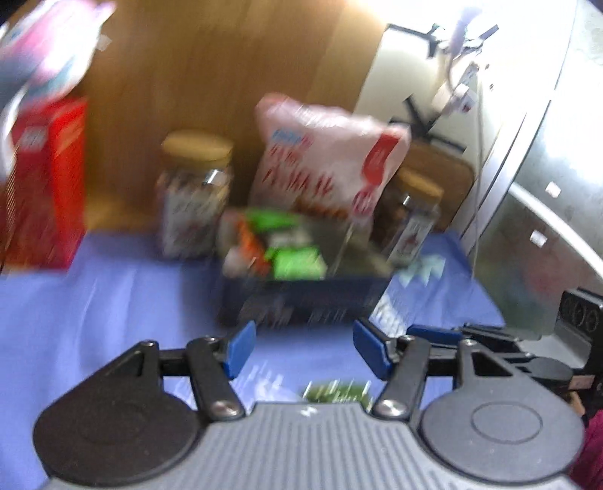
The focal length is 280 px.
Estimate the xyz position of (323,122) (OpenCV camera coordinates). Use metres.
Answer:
(0.020, -0.181, 0.342)

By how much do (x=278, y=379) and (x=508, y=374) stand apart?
23.1 cm

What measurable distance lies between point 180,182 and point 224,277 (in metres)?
0.13

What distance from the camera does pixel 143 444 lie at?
0.04 metres

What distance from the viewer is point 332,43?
0.31m

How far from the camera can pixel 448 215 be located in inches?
24.77

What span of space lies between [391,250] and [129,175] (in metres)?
0.43

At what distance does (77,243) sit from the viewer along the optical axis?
11.15 inches

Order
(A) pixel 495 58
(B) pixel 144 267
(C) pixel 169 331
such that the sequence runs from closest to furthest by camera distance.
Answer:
(C) pixel 169 331 → (B) pixel 144 267 → (A) pixel 495 58

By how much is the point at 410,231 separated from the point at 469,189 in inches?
11.38

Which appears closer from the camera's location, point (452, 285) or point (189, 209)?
point (189, 209)

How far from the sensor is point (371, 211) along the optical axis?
0.42 meters

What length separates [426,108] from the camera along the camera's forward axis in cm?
42.5

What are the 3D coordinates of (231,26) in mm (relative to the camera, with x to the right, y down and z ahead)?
(-95, -289, 251)

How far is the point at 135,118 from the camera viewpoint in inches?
11.20

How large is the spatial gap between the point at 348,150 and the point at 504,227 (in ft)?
1.50

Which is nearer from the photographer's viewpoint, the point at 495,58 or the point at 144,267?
the point at 144,267

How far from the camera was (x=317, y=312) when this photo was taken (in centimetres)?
31.6

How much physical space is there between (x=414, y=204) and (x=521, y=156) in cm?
35.6

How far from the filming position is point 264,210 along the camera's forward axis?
37.2 centimetres

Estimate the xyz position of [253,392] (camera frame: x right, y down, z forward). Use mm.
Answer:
(-51, 125, 241)

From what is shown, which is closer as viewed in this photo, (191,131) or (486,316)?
(191,131)

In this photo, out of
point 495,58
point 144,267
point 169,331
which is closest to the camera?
point 169,331
